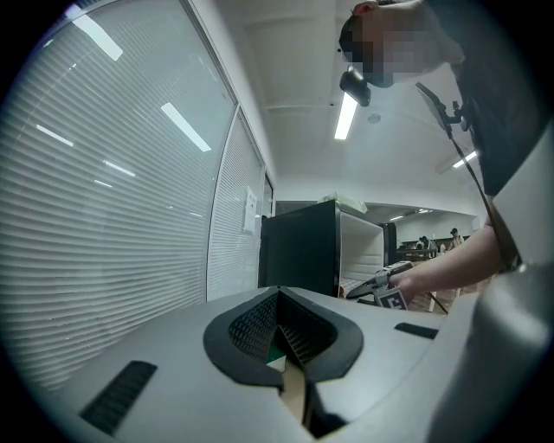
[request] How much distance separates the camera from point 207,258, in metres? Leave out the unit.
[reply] 0.75
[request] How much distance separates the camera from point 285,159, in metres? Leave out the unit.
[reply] 3.06
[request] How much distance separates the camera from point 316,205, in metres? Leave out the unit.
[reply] 0.31
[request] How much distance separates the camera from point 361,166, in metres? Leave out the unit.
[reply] 2.75
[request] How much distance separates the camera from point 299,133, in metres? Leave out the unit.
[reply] 2.51
